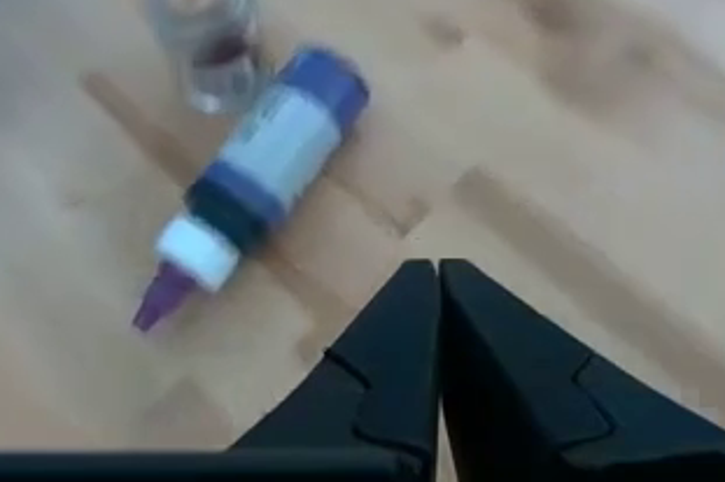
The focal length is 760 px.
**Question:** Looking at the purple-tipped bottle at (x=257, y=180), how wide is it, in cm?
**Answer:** 3.3 cm

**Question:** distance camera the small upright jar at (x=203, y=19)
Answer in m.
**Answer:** 0.272 m

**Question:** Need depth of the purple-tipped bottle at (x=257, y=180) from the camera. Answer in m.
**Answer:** 0.265 m

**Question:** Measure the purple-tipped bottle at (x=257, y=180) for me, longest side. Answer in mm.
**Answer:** 121 mm

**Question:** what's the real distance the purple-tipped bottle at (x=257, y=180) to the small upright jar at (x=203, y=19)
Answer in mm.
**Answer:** 62 mm

